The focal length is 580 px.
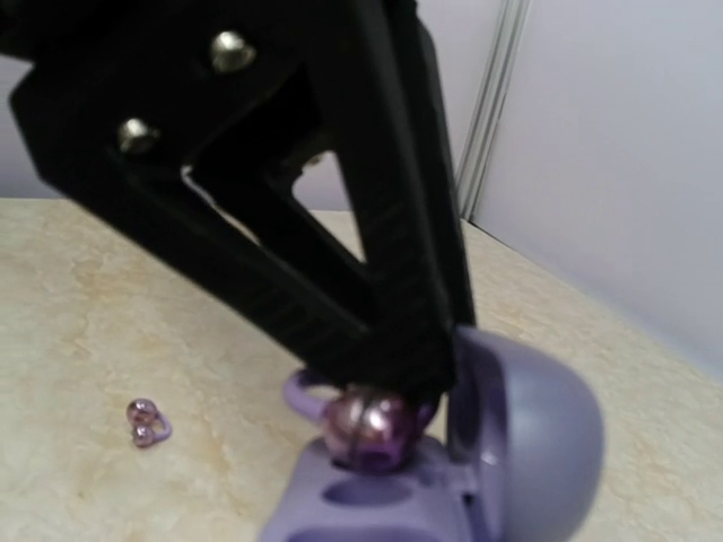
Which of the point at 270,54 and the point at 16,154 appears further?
the point at 16,154

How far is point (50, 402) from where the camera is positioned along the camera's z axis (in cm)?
31.9

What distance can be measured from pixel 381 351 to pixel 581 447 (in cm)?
3.6

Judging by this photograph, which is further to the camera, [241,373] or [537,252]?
[537,252]

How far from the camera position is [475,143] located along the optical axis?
92.4 centimetres

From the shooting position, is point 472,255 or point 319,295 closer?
point 319,295

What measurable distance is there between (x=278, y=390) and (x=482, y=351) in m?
0.322

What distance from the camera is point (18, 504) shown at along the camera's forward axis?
247 mm

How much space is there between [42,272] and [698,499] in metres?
0.548

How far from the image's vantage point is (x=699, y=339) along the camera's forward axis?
0.608 m

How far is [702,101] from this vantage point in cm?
60.0

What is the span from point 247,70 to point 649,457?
432 millimetres

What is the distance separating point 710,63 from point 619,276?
28.5 centimetres

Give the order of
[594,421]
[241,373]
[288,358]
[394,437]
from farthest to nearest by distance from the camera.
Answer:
1. [288,358]
2. [241,373]
3. [394,437]
4. [594,421]

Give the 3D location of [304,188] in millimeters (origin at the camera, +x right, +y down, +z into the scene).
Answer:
(-74, -120, 823)

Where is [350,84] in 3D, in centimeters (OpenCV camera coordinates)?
(-0.1, -2.6, 7.8)

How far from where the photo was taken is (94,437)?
30.3cm

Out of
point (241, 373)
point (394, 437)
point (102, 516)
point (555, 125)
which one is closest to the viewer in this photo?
point (394, 437)

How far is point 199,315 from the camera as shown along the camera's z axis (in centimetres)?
45.6

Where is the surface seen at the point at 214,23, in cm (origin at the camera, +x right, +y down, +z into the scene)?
(-2.0, -3.5, 7.7)

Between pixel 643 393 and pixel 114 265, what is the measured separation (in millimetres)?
499

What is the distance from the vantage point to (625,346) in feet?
1.920

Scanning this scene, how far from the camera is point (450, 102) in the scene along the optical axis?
2.902 feet
